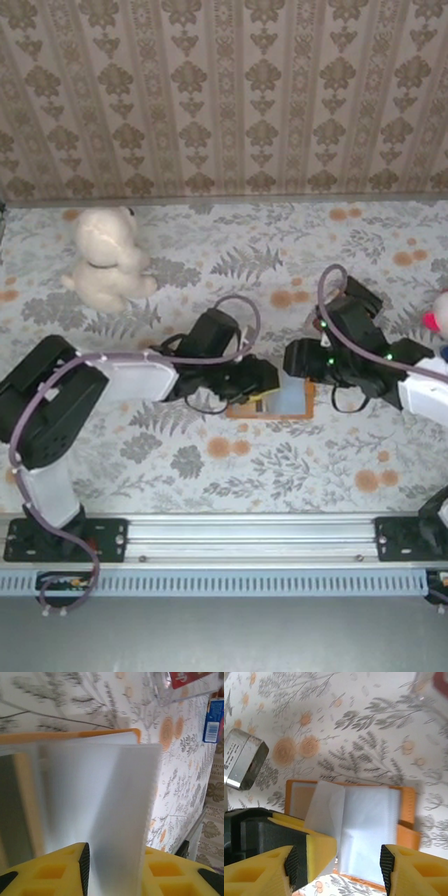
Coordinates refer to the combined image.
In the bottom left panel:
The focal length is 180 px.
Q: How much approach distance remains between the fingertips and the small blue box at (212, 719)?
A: 26.9 cm
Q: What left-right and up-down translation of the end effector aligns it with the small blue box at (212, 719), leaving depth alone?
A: Right: 18.9 cm; up: 3.7 cm
